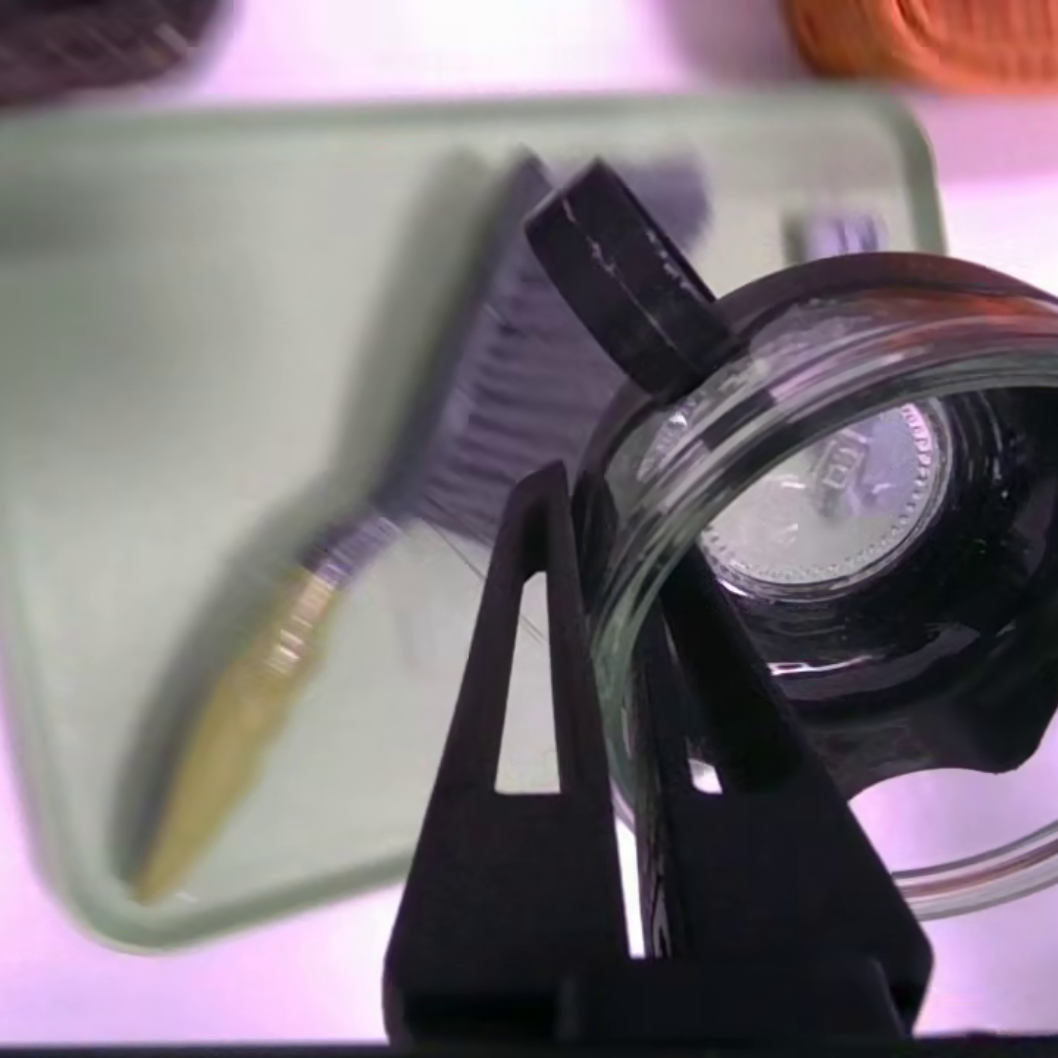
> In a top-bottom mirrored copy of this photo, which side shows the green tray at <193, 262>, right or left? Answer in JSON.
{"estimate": "left"}
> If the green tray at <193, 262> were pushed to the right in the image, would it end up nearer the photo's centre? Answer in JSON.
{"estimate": "yes"}
